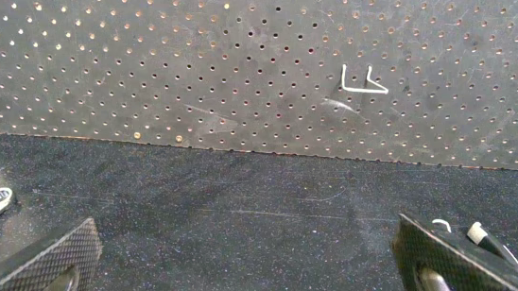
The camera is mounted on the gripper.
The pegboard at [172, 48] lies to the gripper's left.
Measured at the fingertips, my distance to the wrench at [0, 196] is 30.3 cm.
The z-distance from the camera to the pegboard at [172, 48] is 32.8 cm.
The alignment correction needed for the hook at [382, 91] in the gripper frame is 13.8 cm to the right and 4.2 cm down.
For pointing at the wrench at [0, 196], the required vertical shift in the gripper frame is down.
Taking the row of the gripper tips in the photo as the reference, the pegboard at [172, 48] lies above it.
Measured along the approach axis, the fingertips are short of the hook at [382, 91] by 24.6 cm.
